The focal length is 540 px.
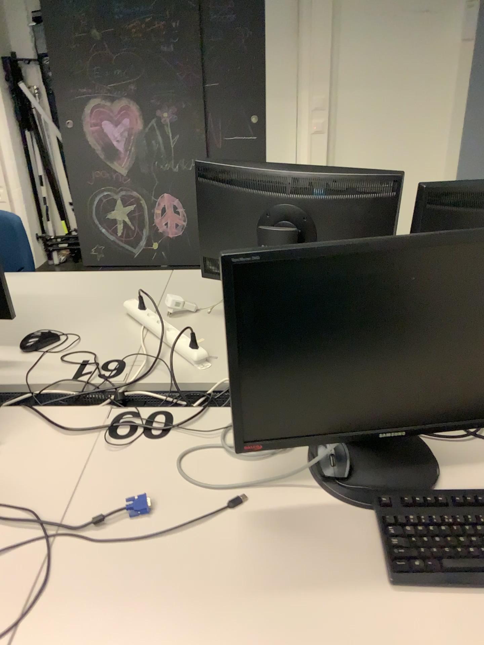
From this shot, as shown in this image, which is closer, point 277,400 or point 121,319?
point 277,400

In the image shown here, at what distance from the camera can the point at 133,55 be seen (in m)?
3.55

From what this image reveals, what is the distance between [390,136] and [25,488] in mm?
3375

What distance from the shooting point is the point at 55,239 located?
168 inches

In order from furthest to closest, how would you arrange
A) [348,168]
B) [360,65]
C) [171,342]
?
[360,65]
[171,342]
[348,168]

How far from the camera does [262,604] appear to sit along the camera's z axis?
31.2 inches

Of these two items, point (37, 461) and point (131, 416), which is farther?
point (131, 416)

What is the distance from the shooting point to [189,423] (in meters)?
1.20

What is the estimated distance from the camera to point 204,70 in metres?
3.58

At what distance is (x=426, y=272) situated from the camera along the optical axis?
2.75 feet

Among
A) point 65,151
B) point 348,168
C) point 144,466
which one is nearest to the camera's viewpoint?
point 144,466

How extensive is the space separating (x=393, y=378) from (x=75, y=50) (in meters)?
3.53

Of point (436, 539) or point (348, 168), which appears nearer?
point (436, 539)

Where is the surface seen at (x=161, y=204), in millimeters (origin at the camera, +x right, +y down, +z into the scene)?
(-585, -819, 3938)

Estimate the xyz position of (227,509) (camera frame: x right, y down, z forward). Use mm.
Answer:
(-25, 348, 964)

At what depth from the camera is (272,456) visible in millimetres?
1082

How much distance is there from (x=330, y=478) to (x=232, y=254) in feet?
1.58

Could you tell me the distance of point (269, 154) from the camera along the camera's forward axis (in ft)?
12.6

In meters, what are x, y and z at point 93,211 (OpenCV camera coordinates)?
(-1.12, -0.79, 4.06)

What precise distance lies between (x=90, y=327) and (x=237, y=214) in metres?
0.58

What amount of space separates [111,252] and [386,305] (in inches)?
141

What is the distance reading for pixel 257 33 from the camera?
3492mm

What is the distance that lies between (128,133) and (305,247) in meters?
3.31
